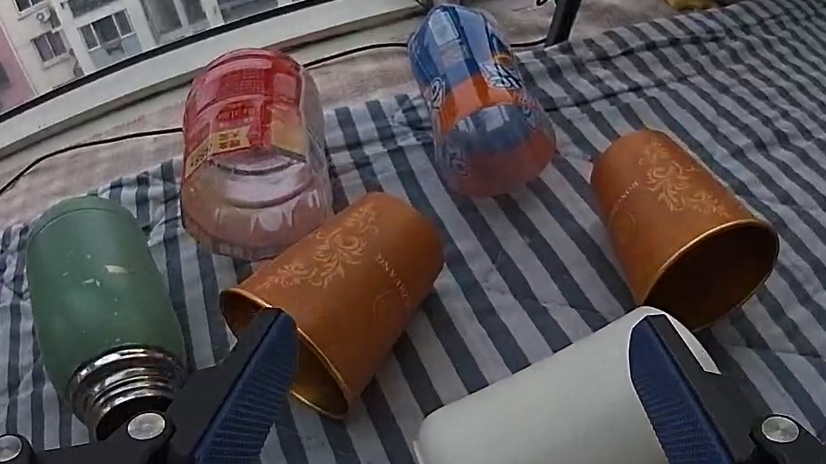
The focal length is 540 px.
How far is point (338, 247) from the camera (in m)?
0.213
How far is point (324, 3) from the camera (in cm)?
49.2
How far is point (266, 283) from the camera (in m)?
0.192
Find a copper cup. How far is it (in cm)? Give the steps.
Location: (352, 285)
Opposite edges: (298, 241), (394, 343)
Size in the image = √((394 - 298)² + (343 - 241)²) = 140 px
Physical size ≈ 5.7 cm
Distance from the camera = focal length × physical size / size in the image = 540 × 5.7 / 140 = 22.0 cm
